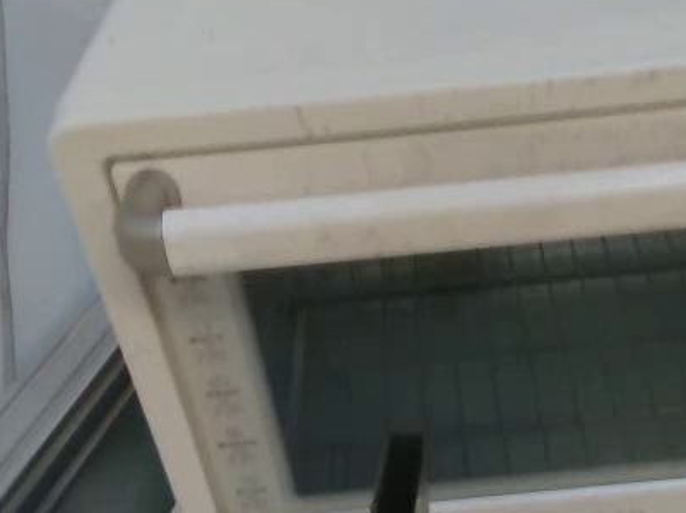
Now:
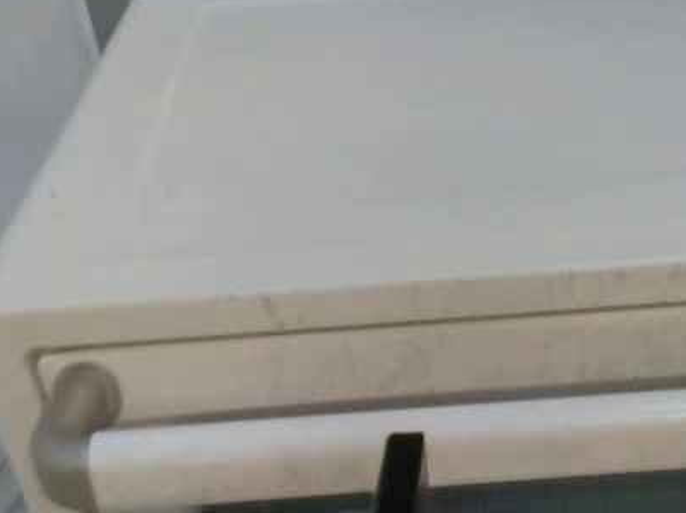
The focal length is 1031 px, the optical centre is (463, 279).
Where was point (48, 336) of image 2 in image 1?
[120, 145]
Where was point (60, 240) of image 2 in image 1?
[123, 74]
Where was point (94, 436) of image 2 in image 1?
[166, 213]
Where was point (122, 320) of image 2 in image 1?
[180, 130]
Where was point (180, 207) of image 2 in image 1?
[220, 48]
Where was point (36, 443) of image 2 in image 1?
[118, 222]
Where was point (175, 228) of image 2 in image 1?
[217, 62]
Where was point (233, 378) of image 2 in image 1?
[272, 181]
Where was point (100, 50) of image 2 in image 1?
out of view
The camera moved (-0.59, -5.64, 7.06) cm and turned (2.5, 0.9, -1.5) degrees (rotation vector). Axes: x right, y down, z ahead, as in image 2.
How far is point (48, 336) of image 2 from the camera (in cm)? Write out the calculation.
Match in image 1: (120, 145)
Lens distortion: small
With the camera's turn undone = (120, 145) rotated by (-2.5, -0.9, 1.5) degrees = (107, 181)
Disparity in y = 181 - 336 = -155 px
Pixels from centre = 181 - 279 = -98 px
Depth = (focal length * move down - pixels from centre * move ahead) / disparity = (1031 * (-5.64) - (-98) * 7.06) / (-155) = (-5814.84 - (-691.88)) / (-155) = -5122.96 / (-155) = 33.1 cm
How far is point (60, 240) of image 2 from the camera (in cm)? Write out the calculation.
Match in image 1: (123, 74)
Lens distortion: small
With the camera's turn undone = (123, 74) rotated by (-2.5, -0.9, 1.5) degrees = (113, 110)
Disparity in y = 110 - 240 = -130 px
Pixels from centre = 110 - 279 = -169 px
Depth = (focal length * move down - pixels from centre * move ahead) / disparity = (1031 * (-5.64) - (-169) * 7.06) / (-130) = (-5814.84 - (-1193.14)) / (-130) = -4621.7 / (-130) = 35.6 cm
